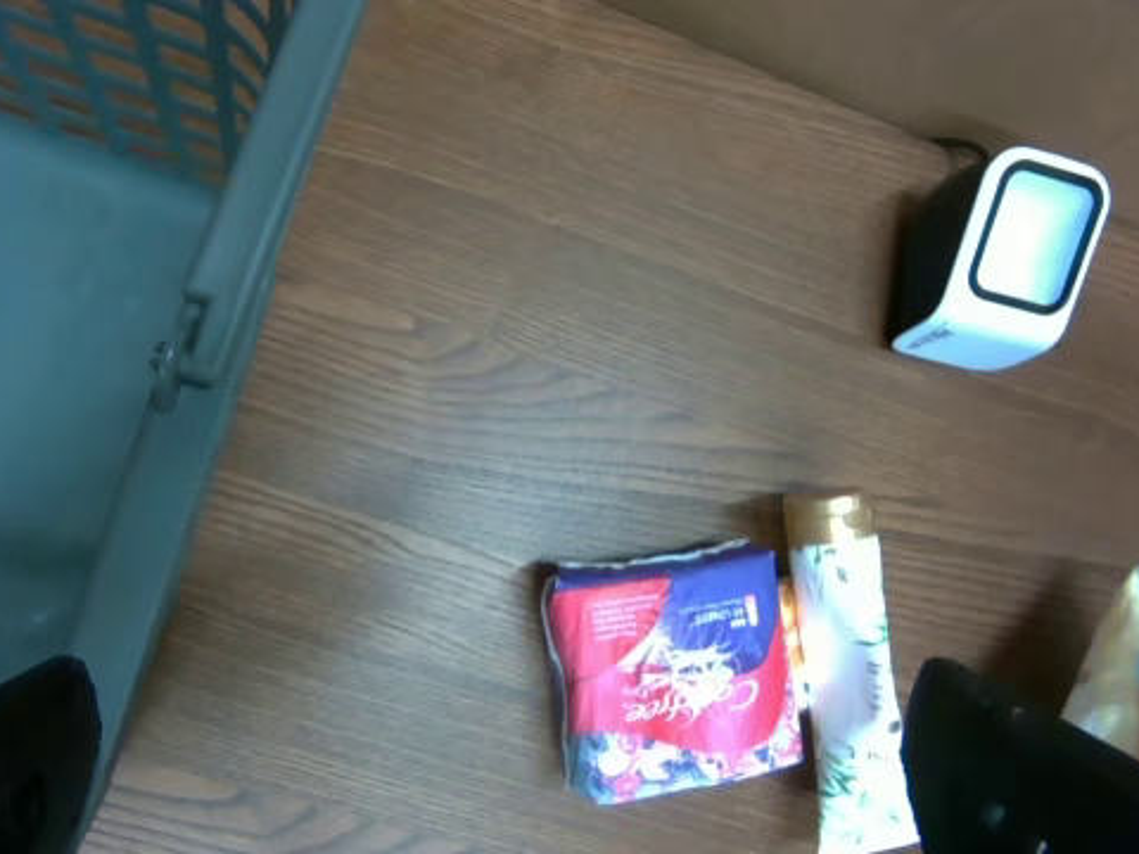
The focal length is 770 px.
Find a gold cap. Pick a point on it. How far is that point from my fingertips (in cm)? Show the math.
Where the fingertips would meet: at (480, 702), depth ≈ 9.5 cm
Gold cap: at (829, 518), depth ≈ 44.0 cm
Forward = object depth − fingertip depth = 44.0 − 9.5 = 34.5 cm
Right of the fingertips ≈ 19.7 cm
Down from the fingertips ≈ 1.7 cm
Distance = √(forward² + right² + down²) = √(34.5² + 19.7² + 1.7²) = 39.8 cm
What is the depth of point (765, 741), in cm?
41.8
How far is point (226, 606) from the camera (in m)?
0.429
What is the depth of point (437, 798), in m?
0.437
